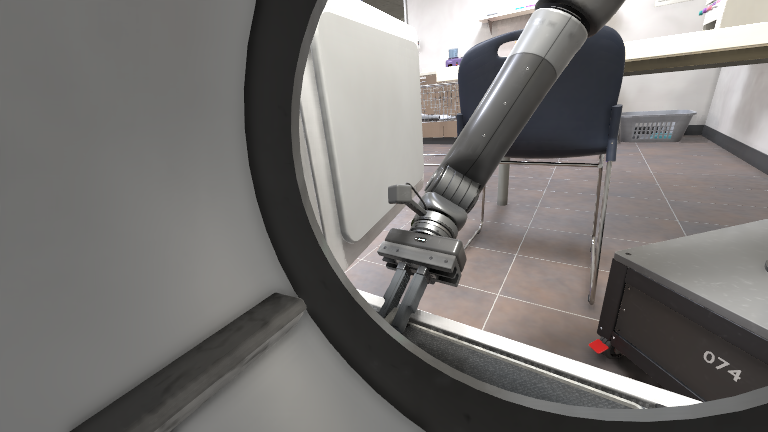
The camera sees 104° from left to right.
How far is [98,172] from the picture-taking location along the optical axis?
0.739ft

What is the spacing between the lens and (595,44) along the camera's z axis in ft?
2.434

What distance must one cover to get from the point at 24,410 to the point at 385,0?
316.78 inches

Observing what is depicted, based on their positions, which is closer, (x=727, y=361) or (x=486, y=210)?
(x=727, y=361)

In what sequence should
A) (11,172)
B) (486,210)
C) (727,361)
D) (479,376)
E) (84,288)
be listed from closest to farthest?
(11,172) < (84,288) < (479,376) < (727,361) < (486,210)

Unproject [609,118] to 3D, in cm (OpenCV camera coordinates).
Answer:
(62.3, -26.9, 83.4)

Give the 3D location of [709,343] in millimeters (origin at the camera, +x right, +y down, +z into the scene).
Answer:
(586, 229, 543)

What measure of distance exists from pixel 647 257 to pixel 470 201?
51.1cm

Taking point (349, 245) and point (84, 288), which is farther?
point (349, 245)

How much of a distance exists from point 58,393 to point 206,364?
0.093m

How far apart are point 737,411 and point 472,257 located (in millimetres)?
1151

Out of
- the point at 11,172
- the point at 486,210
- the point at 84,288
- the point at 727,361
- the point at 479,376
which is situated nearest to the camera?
the point at 11,172

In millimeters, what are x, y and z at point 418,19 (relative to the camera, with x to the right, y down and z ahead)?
(476, -2712, 4166)

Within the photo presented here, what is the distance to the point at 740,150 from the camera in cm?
225.2

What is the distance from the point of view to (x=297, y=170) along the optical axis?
0.303 meters

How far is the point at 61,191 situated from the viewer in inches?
8.34

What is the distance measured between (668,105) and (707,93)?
284 millimetres

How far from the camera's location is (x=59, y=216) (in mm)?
215

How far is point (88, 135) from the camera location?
0.696 feet

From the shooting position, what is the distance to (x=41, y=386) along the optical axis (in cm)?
21.4

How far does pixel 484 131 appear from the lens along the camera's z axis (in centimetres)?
42.6

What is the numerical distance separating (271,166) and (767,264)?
3.038 feet
